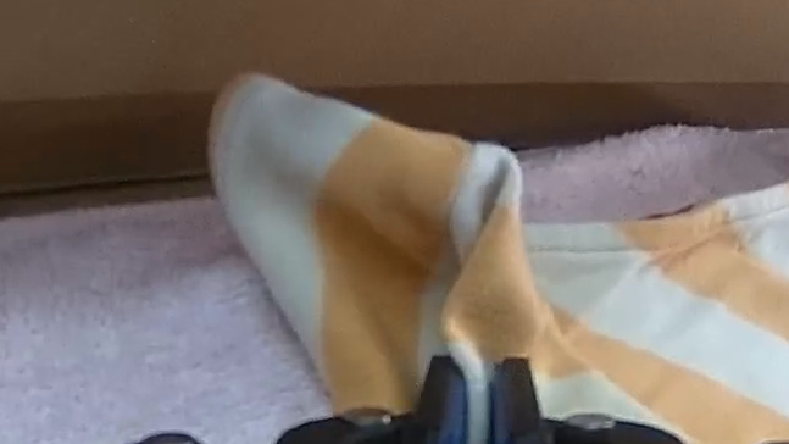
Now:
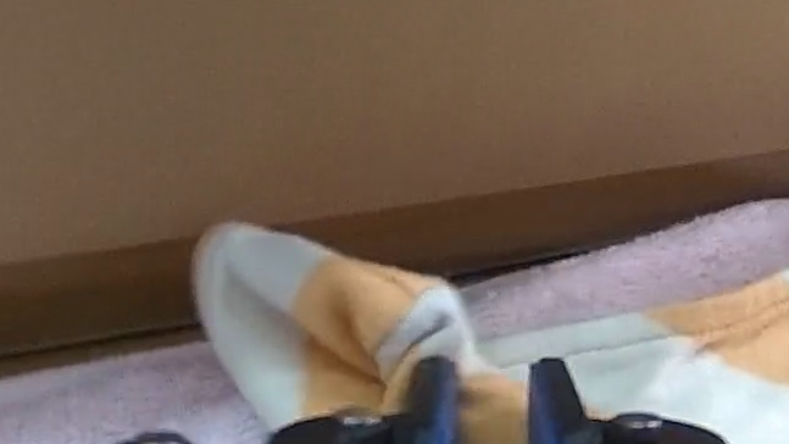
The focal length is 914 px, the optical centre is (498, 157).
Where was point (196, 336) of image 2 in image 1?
[169, 192]
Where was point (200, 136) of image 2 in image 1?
out of view
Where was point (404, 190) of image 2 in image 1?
[387, 71]
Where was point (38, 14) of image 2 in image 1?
out of view
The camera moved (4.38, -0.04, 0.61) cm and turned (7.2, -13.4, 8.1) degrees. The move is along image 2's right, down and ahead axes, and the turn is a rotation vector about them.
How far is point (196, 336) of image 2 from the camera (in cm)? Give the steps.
Match in image 1: (169, 192)
Lens distortion: too large to triangulate
Estimated depth ≈ 19.1 cm
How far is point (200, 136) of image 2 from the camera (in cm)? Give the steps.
Match in image 1: out of view, so can't triangulate
Estimated depth ≈ 17.1 cm
